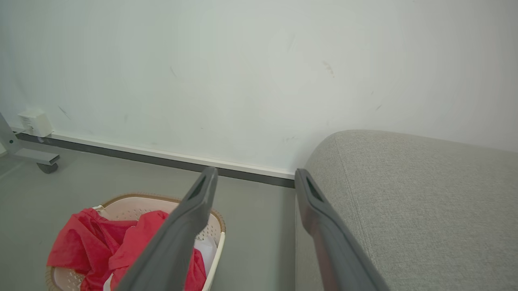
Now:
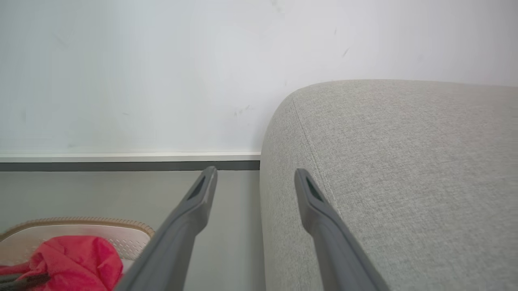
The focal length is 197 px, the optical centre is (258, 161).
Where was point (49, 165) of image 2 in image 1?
[129, 154]
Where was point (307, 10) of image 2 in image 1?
[353, 75]
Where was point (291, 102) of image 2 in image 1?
[334, 141]
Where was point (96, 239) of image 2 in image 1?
hidden
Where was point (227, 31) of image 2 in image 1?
[291, 82]
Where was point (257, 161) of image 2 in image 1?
[291, 180]
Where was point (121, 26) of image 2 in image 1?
[218, 69]
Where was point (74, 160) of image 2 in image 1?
[150, 154]
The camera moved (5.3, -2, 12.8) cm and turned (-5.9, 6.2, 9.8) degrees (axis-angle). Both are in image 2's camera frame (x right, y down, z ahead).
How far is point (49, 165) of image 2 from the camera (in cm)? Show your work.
In image 1: (129, 154)
Lens distortion: too large to triangulate
Depth by eye ≈ 57.6 cm
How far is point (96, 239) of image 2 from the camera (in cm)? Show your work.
In image 1: hidden, so can't triangulate
Depth by eye ≈ 33.1 cm
